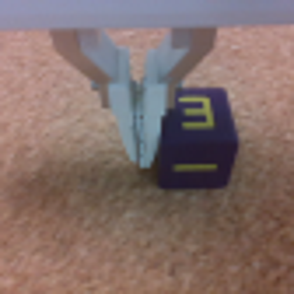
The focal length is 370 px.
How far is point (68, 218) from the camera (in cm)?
17.4
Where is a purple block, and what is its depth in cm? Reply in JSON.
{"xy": [197, 148], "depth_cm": 17.3}
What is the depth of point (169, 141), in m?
0.171
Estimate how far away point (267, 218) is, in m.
0.173
